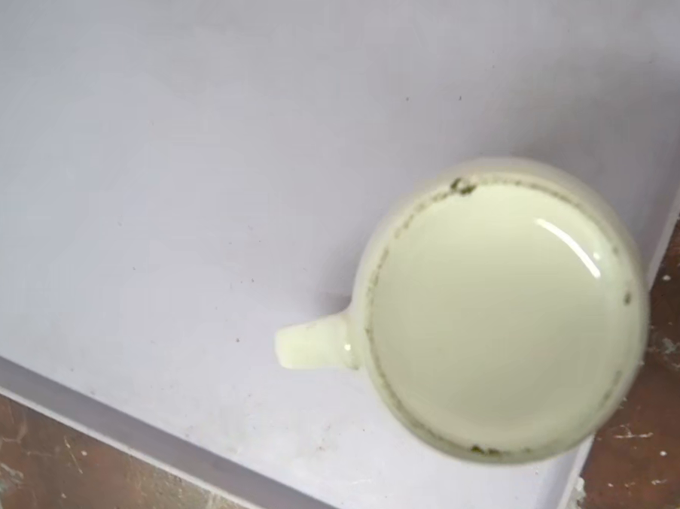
distance between the white mug at (504, 316) and the lavender tray at (82, 113): 22 cm
distance between the point at (441, 297) and the point at (670, 223): 12 cm
distance between the point at (84, 455) and the point at (330, 42): 21 cm
distance between the point at (677, 262) and the point at (364, 106): 13 cm
